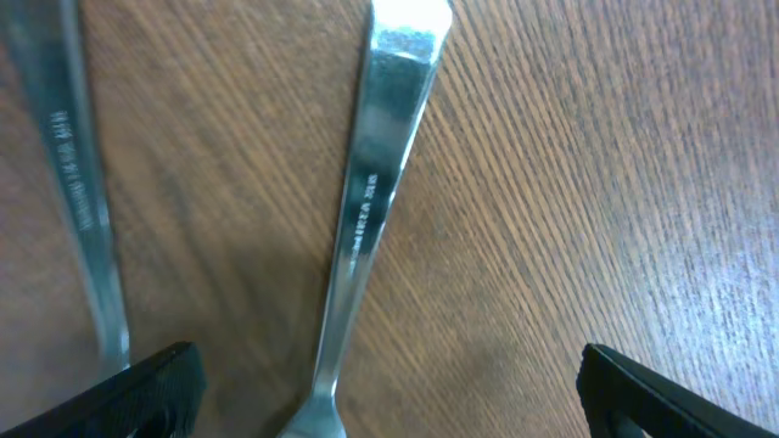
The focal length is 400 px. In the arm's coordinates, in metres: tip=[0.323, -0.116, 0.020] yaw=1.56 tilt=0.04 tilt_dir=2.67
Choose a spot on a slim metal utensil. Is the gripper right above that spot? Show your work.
Slim metal utensil: pixel (409, 22)
Going straight down, the gripper lands at: (384, 293)
Error right in the image ≈ 0.005 m
Error up in the image ≈ 0.076 m
Image right, in the arm's axes = (cos(yaw), sin(yaw)) = (cos(1.56), sin(1.56)) = (0.011, 1.000)
Image up, in the arm's axes = (-sin(yaw), cos(yaw)) = (-1.000, 0.011)
Move = error right × image right + error up × image up = 0.005 × (0.011, 1.000) + 0.076 × (-1.000, 0.011) = (-0.076, 0.006) m
Goal = tip + move = (0.323, -0.116) + (-0.076, 0.006) = (0.247, -0.110) m
Length of the move = √((-0.076)² + 0.006²) = 0.076 m
Lined up (within 0.02 m)? 0.076 ≥ 0.02, so no
